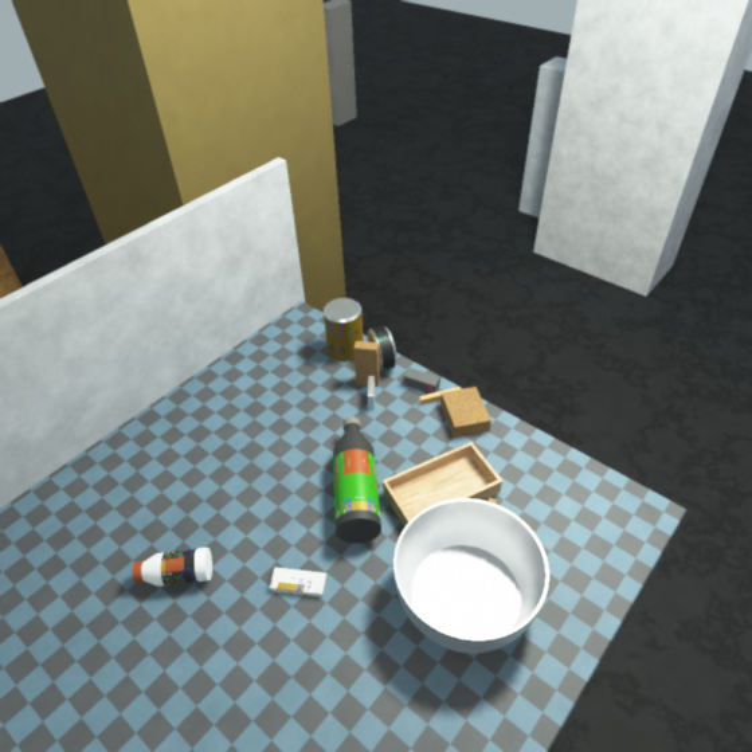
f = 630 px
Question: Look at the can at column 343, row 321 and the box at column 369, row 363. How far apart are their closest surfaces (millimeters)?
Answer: 47

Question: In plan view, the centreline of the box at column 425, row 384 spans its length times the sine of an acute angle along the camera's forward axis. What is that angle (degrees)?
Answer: 26

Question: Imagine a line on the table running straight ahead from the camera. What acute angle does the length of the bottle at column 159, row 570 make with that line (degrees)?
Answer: 85

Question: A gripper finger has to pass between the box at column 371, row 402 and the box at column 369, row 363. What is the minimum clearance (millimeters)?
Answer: 9

